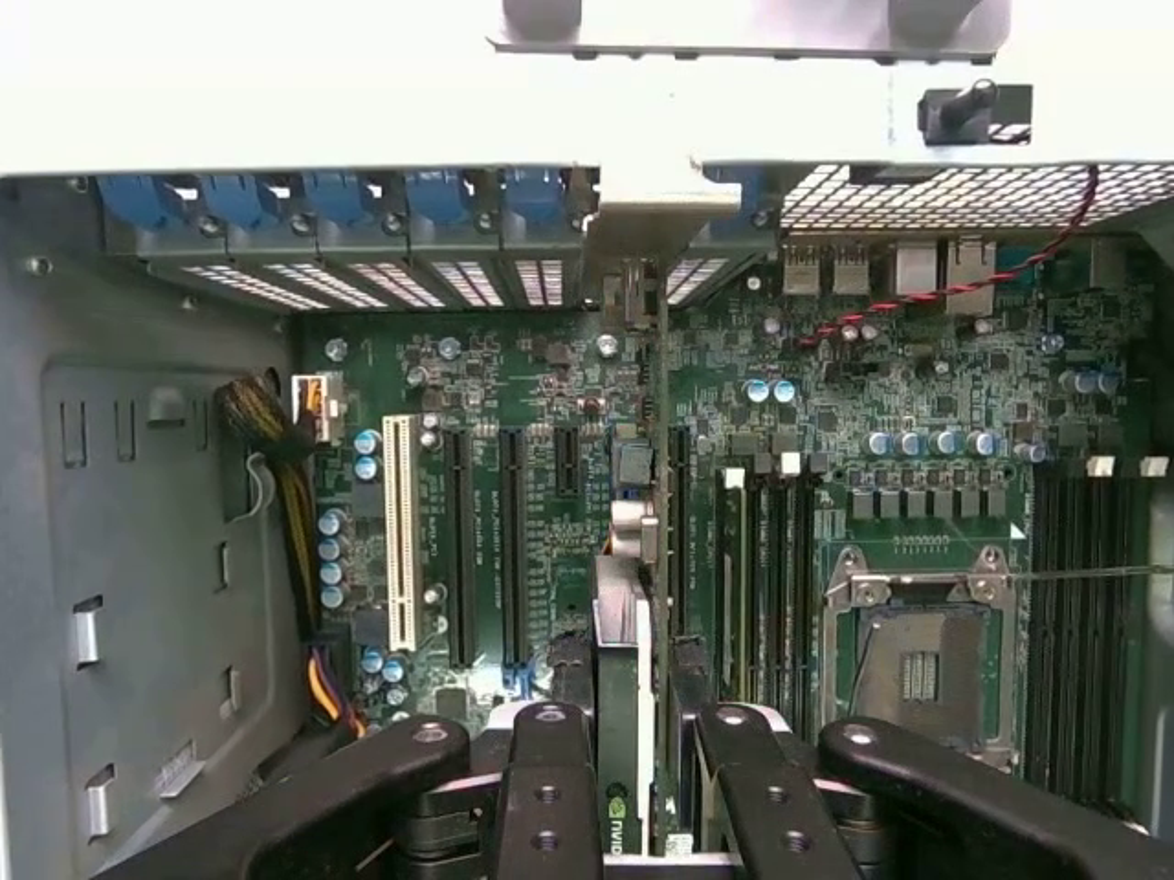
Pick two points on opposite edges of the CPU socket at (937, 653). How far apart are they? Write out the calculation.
True size ≈ 7.7 cm
Opposite edges: (822, 649), (1014, 657)
Size in the image = √((1014 - 822)² + (657 - 649)²) = 192 px
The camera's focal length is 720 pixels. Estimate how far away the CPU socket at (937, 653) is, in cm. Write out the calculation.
Distance = focal length · true size / size in the image = 720 · 7.7 / 192 = 28.9 cm
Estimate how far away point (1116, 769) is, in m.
0.283
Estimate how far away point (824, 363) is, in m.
0.272
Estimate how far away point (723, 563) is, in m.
0.274
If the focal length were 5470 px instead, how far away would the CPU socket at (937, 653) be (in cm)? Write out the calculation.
Distance = focal length · true size / size in the image = 5470 · 7.7 / 192 = 219.4 cm
